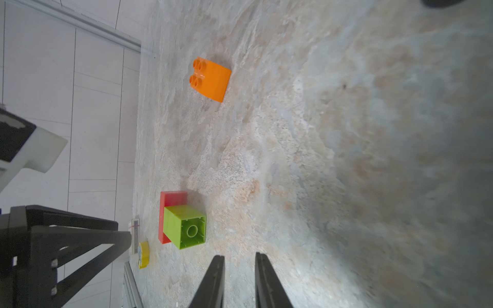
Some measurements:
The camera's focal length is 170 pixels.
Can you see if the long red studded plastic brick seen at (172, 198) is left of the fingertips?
Yes.
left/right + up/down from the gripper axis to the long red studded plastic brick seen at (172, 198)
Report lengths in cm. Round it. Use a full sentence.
The alignment correction needed for the long red studded plastic brick seen at (172, 198) in the gripper frame is 10 centimetres to the left and 6 centimetres down.
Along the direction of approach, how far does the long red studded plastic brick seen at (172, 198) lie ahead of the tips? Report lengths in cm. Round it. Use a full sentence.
The forward distance from the fingertips along the approach axis to the long red studded plastic brick seen at (172, 198) is 13 centimetres.
